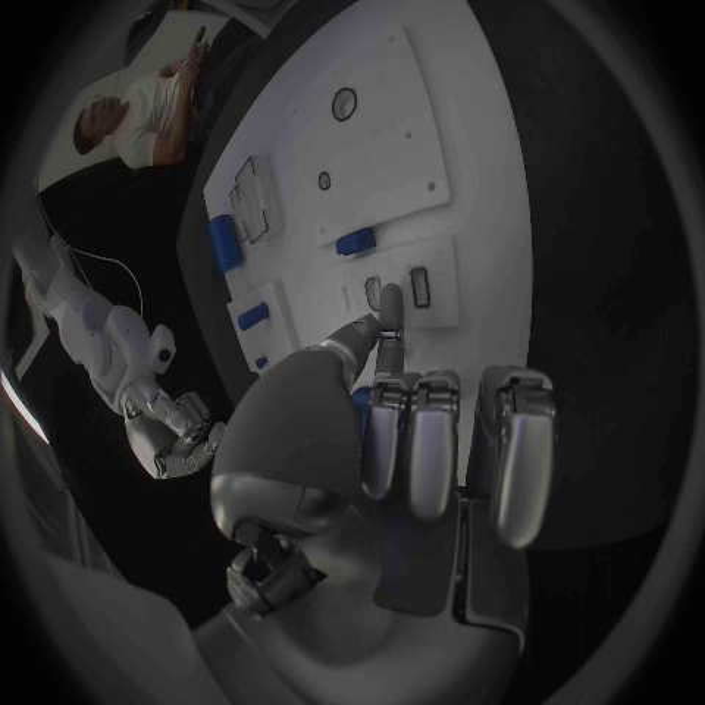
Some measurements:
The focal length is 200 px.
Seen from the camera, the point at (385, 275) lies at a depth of 0.143 metres.
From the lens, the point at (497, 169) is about 0.084 metres away.
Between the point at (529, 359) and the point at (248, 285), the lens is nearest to the point at (529, 359).
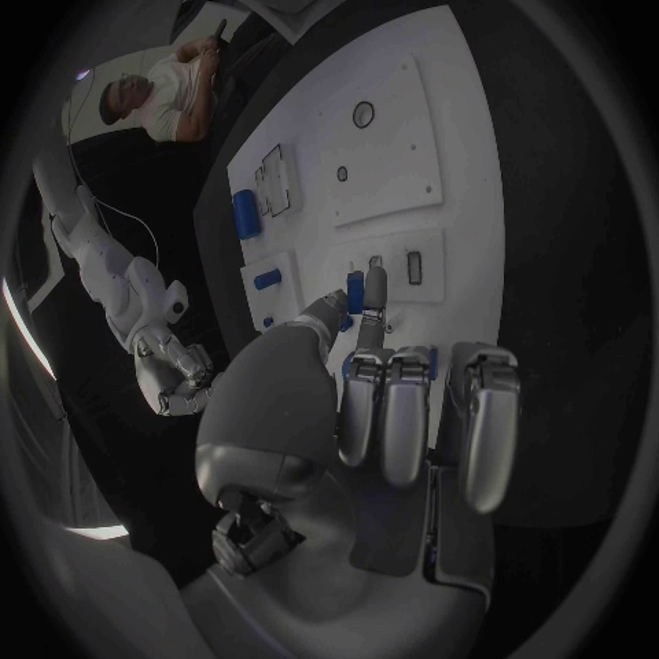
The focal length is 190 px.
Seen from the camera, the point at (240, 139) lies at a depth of 0.238 metres.
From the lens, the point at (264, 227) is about 0.257 metres away.
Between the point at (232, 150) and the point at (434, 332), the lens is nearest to the point at (434, 332).
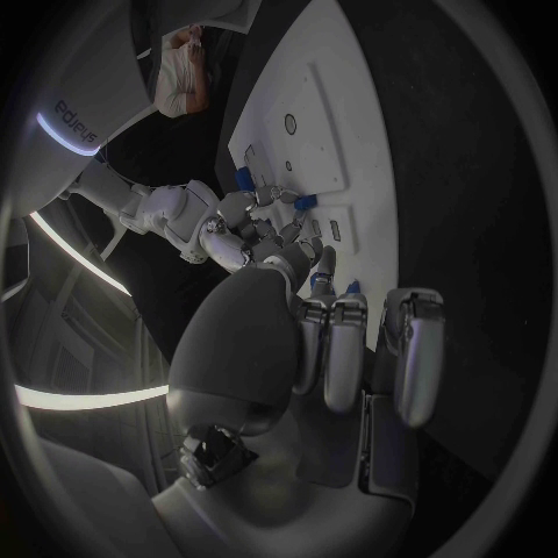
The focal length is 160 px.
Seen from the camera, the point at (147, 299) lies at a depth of 1.021 metres.
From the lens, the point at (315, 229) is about 0.227 metres away.
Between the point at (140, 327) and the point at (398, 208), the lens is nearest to the point at (398, 208).
